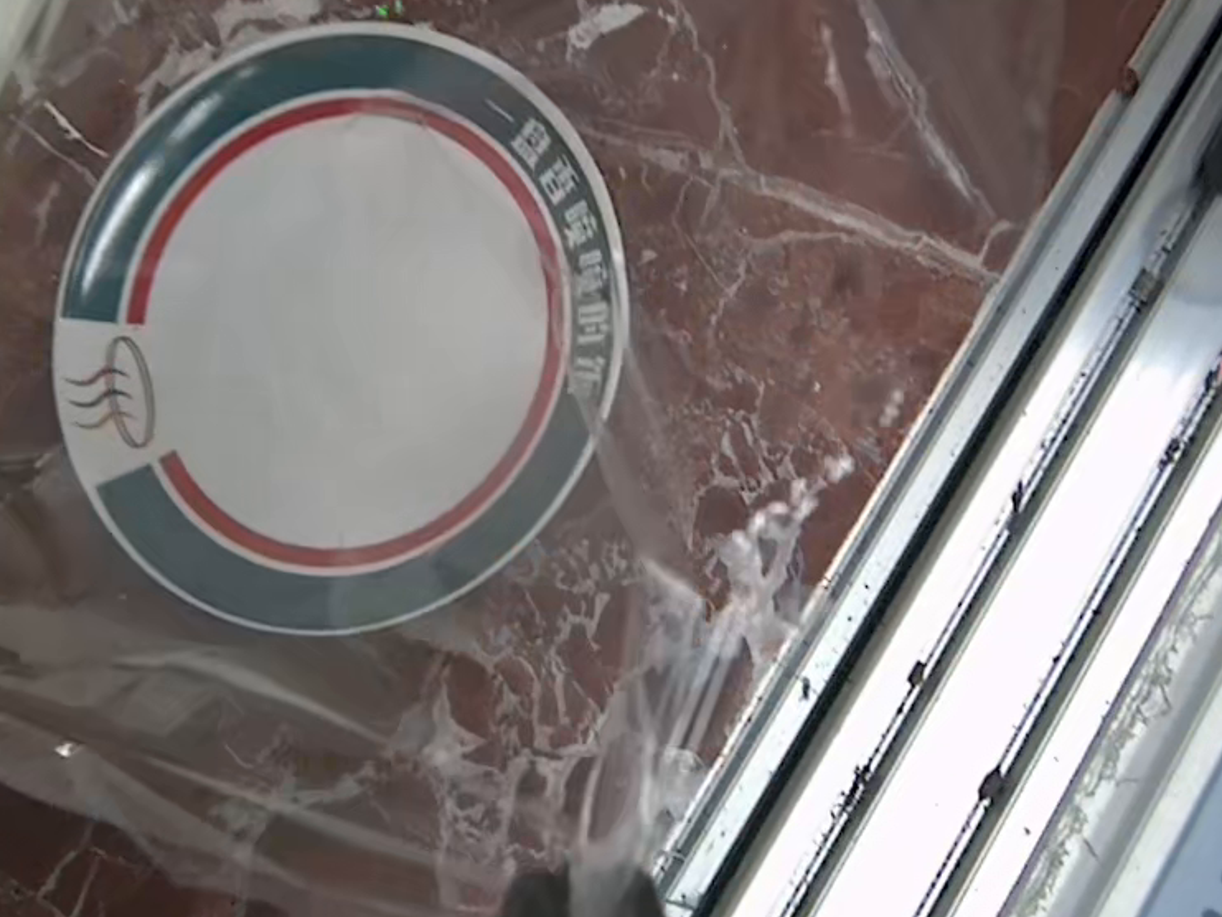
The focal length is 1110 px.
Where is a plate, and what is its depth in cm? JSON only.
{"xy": [340, 284], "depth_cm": 36.0}
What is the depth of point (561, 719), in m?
0.33
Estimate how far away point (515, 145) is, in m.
0.36
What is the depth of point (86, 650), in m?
0.35
